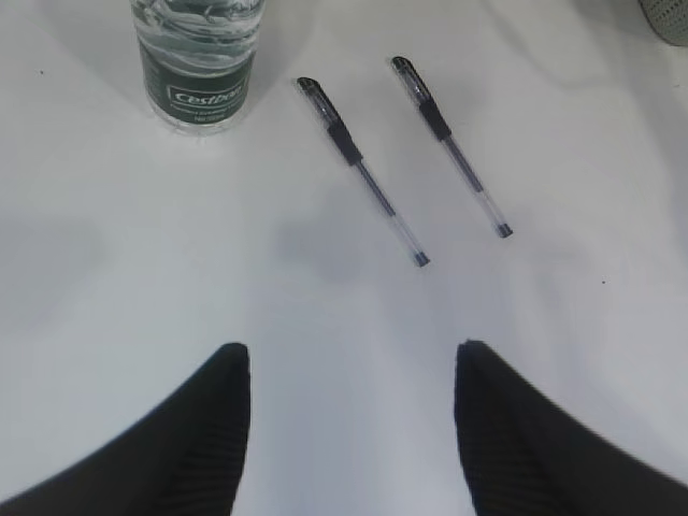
**The bottle seen at (197, 43) is on the left or the right of the end effector?
1) left
2) right**
1

**Give the two-axis move, ignoring depth, that centers the gripper on the pen seen at (309, 86).
1) left 28 mm, down 42 mm
2) left 28 mm, up 42 mm
3) right 28 mm, up 42 mm
4) right 28 mm, down 42 mm**
2

**Which direction along the image's vertical axis must the gripper shift to point at the bottle seen at (197, 43)?
1) down
2) up**
2

